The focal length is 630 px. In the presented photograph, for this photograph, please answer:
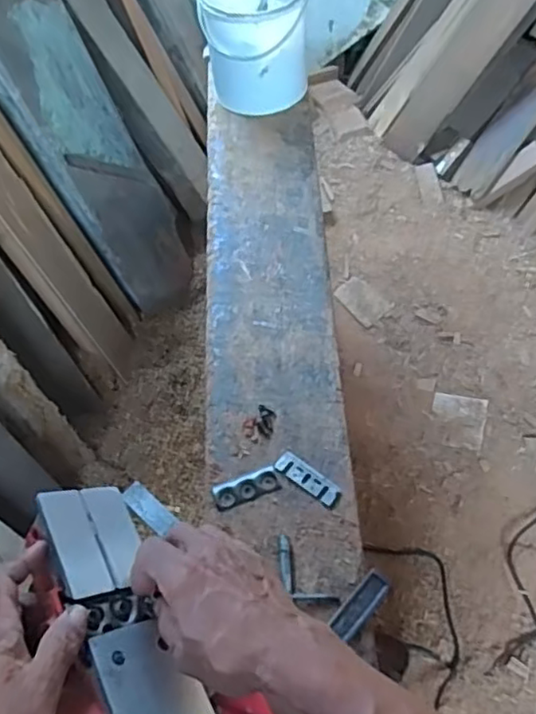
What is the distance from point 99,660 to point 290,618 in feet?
0.446

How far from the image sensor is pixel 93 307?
4.385ft

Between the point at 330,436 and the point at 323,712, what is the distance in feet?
1.384

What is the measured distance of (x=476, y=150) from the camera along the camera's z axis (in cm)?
176.5

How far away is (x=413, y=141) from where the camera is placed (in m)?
1.821

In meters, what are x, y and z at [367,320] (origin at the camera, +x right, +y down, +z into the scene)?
(0.253, -0.093, 1.623)

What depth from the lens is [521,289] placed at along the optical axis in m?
1.652

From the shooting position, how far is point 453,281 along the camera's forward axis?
1.663m

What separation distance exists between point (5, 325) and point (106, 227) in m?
0.336

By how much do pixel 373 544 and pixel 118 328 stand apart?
71.7 centimetres

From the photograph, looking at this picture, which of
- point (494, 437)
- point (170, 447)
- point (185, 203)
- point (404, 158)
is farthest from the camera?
point (404, 158)

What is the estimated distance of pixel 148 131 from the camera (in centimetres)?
151.8

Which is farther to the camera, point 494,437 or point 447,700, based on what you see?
point 494,437

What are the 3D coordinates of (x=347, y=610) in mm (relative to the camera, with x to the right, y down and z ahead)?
(83, 264, 662)

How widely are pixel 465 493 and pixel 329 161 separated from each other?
3.362ft

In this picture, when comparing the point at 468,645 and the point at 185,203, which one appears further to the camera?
the point at 185,203

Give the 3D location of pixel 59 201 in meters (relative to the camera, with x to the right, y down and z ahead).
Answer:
(-0.418, -0.311, 1.261)

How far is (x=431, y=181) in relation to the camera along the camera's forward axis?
180.8cm

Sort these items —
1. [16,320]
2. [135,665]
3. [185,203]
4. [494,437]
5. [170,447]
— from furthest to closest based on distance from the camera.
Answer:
[185,203], [494,437], [170,447], [16,320], [135,665]

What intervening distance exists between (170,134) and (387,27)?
85.5 centimetres

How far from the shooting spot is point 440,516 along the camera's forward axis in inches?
53.51

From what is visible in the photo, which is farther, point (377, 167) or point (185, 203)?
point (377, 167)

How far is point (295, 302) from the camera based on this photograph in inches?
35.68
